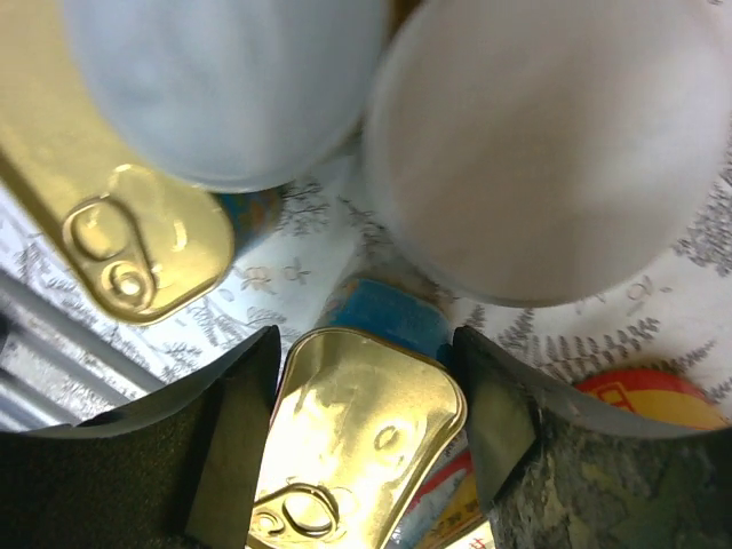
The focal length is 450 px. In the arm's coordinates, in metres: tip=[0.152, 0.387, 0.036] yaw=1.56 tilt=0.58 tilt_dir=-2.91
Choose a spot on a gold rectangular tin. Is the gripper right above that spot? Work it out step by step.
Gold rectangular tin: at (370, 411)
Spot straight below the gripper: (368, 335)
Offset right in the image ≈ 0.005 m
Offset up in the image ≈ -0.015 m
Image right, in the arm's axes = (cos(yaw), sin(yaw)) = (cos(1.56), sin(1.56)) = (0.011, 1.000)
Image up, in the arm's axes = (-sin(yaw), cos(yaw)) = (-1.000, 0.011)
Move = offset right × image right + offset up × image up = 0.005 × (0.011, 1.000) + (-0.015) × (-1.000, 0.011) = (0.015, 0.005) m
Goal = tip + move = (0.152, 0.387) + (0.015, 0.005) = (0.167, 0.392) m
Distance to move = √(0.015² + 0.005²) = 0.016 m
Lined up (within 0.02 m)? 0.016 < 0.02, so yes
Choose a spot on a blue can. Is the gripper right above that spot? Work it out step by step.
Blue can: at (370, 305)
Spot straight below the gripper: (368, 335)
Offset right in the image ≈ 0.002 m
Offset up in the image ≈ 0.011 m
Image right, in the arm's axes = (cos(yaw), sin(yaw)) = (cos(1.56), sin(1.56)) = (0.011, 1.000)
Image up, in the arm's axes = (-sin(yaw), cos(yaw)) = (-1.000, 0.011)
Move = offset right × image right + offset up × image up = 0.002 × (0.011, 1.000) + 0.011 × (-1.000, 0.011) = (-0.011, 0.002) m
Goal = tip + move = (0.152, 0.387) + (-0.011, 0.002) = (0.141, 0.389) m
Distance to move = √((-0.011)² + 0.002²) = 0.011 m
Lined up (within 0.02 m)? 0.011 < 0.02, so yes
